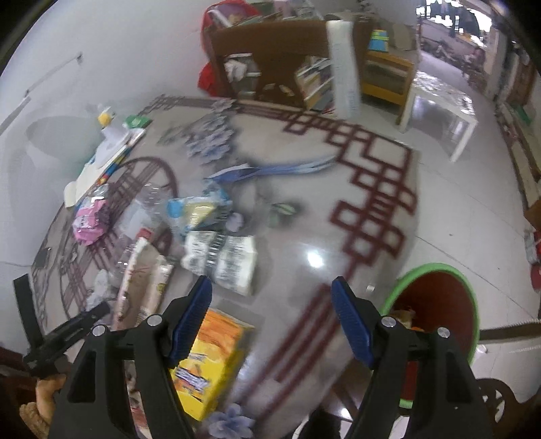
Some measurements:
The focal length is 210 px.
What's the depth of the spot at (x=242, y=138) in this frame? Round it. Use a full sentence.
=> Along the camera's viewing axis, the spot at (x=242, y=138) is 37 cm out.
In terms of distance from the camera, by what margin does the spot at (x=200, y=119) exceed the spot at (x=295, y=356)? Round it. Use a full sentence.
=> How much farther the spot at (x=200, y=119) is than the spot at (x=295, y=356) from the camera: 24 cm.
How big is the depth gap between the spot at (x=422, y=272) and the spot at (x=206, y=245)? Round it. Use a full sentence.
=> The depth of the spot at (x=422, y=272) exceeds that of the spot at (x=206, y=245) by 4 cm.
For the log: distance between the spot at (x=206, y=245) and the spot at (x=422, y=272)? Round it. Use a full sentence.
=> The spot at (x=206, y=245) and the spot at (x=422, y=272) sit about 32 cm from each other.
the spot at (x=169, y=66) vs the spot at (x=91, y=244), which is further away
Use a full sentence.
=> Between the spot at (x=169, y=66) and the spot at (x=91, y=244), the one lying at greater depth is the spot at (x=169, y=66).
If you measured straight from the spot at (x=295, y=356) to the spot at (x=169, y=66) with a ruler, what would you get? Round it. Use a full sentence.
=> The segment joining the spot at (x=295, y=356) and the spot at (x=169, y=66) has a length of 102 cm.
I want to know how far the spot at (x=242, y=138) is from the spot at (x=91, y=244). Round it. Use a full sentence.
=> Taking depth into account, the spot at (x=242, y=138) and the spot at (x=91, y=244) are 40 cm apart.
